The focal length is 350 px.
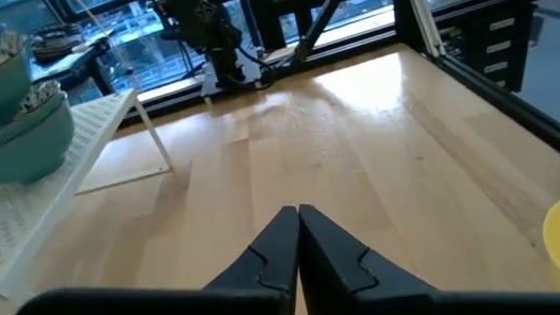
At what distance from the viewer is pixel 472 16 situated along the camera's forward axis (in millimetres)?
684

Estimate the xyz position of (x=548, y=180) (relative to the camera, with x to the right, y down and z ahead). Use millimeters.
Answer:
(261, 22, 345)

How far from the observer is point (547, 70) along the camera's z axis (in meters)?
1.961

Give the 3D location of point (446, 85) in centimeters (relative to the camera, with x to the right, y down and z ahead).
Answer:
(25.1, -10.8, 53.3)

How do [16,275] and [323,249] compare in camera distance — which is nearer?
[323,249]

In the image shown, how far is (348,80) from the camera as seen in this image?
63.2 cm

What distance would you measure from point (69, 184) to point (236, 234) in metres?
0.180

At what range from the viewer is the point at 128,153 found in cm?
63.1

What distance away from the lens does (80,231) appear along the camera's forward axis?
0.474m

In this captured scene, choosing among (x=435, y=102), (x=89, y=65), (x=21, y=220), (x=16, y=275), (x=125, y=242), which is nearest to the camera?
(x=16, y=275)

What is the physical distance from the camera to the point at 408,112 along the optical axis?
50.2 cm

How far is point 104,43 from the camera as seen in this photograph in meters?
2.119

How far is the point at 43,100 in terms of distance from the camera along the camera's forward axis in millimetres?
299

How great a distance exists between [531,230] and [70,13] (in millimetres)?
3491

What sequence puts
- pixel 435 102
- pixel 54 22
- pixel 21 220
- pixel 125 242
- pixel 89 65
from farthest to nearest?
pixel 54 22 → pixel 89 65 → pixel 435 102 → pixel 125 242 → pixel 21 220

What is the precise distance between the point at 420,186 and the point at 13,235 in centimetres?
38.4

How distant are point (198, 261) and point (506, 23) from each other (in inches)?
28.40

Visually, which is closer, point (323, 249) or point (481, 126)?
point (323, 249)

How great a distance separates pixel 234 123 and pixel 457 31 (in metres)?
0.477

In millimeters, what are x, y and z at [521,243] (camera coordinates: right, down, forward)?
(204, 73, 298)

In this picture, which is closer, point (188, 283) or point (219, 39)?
point (188, 283)

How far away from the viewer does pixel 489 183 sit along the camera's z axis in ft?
1.181

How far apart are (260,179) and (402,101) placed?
24.8 centimetres
